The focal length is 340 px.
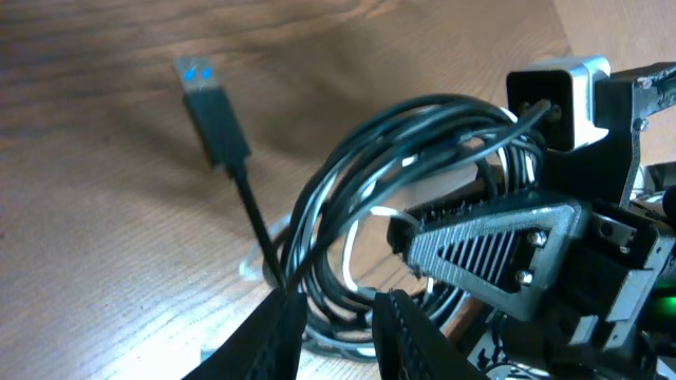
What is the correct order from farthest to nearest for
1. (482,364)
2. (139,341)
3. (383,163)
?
1. (482,364)
2. (139,341)
3. (383,163)

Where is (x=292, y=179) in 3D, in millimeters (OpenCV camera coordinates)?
(-46, -10, 323)

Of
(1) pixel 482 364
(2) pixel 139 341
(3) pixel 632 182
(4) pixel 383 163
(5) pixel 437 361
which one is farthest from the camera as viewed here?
(1) pixel 482 364

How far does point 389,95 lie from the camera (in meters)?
0.40

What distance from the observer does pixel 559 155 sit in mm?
187

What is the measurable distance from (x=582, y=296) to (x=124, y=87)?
32.0 centimetres

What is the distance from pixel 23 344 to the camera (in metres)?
0.21

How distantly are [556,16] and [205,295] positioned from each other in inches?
31.80

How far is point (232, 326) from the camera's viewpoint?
0.913 ft

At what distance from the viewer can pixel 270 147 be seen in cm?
31.6

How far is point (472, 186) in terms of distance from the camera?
0.601 feet

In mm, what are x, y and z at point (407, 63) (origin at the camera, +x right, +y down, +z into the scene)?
(83, -158, 428)

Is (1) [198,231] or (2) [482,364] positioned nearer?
(1) [198,231]

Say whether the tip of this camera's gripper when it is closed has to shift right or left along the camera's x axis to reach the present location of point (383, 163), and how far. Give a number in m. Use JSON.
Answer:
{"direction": "right", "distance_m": 0.018}

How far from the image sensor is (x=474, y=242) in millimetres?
153

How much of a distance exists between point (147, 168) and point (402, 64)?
31.0 cm

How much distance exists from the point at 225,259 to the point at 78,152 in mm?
129

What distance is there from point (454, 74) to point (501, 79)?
0.12m

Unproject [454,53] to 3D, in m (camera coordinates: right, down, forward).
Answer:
(0.162, -0.195, 0.485)

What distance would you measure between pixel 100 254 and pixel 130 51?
15.5 cm

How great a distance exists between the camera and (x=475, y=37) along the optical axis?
52.0cm

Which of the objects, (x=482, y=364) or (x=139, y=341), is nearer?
(x=139, y=341)

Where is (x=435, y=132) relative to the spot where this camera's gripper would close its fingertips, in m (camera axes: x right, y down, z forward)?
(0.041, -0.058, 0.049)

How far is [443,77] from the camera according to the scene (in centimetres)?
46.3

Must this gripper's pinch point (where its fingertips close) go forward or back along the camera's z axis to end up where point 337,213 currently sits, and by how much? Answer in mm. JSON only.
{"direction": "forward", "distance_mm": 44}

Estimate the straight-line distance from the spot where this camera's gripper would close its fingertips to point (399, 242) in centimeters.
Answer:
8.2

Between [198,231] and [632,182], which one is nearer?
[632,182]
